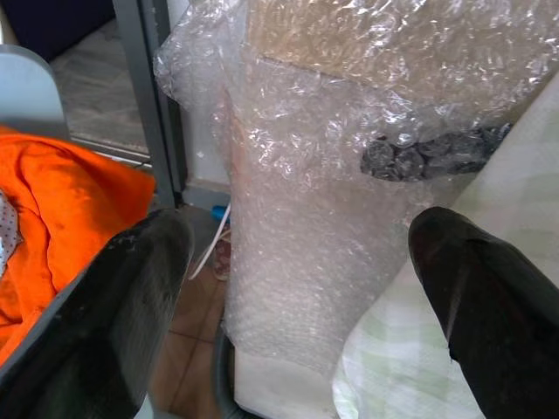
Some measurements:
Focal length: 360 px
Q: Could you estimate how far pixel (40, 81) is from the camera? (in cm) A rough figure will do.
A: Roughly 36 centimetres.
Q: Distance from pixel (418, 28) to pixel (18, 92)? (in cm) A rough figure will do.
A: Close to 40 centimetres.
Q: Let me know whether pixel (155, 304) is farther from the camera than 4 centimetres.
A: yes
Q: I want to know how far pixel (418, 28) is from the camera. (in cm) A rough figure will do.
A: It's about 12 centimetres away.
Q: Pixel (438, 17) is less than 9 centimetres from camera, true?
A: no
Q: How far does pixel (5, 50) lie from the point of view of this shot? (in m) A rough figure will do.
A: Roughly 0.34 metres from the viewpoint.
